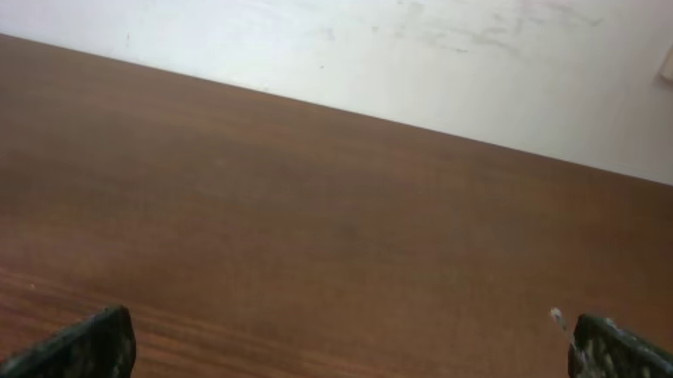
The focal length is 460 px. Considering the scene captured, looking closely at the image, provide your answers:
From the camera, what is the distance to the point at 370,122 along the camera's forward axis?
0.61 meters

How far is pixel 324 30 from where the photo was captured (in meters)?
0.58

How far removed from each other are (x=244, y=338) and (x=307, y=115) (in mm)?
354

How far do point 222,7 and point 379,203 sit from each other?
13.26 inches

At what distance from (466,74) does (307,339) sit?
418mm

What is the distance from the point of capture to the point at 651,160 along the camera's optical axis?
0.60 metres

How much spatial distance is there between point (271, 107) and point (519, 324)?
1.291 feet

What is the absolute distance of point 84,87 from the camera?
0.54m

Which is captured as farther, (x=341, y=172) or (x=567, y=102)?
(x=567, y=102)

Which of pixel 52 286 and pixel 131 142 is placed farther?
pixel 131 142

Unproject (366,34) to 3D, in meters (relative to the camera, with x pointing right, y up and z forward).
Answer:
(0.039, 0.198, 0.571)

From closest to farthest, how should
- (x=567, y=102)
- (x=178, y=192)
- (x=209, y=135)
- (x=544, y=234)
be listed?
(x=178, y=192) → (x=544, y=234) → (x=209, y=135) → (x=567, y=102)

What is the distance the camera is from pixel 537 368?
31.0 cm

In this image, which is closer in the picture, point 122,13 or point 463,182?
point 463,182

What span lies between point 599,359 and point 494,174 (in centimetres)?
48.7

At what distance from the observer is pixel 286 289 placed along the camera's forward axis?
13.06 inches

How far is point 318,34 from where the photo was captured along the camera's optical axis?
57.9cm

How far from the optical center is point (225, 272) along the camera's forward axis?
33.5cm

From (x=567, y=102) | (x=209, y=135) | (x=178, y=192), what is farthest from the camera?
(x=567, y=102)

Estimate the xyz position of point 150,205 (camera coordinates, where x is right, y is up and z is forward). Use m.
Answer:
(-0.153, -0.013, 0.384)

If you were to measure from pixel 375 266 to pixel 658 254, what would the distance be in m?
0.32

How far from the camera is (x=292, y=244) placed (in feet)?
1.23

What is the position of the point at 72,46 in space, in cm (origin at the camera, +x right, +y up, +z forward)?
(-36.4, 19.7, 63.0)
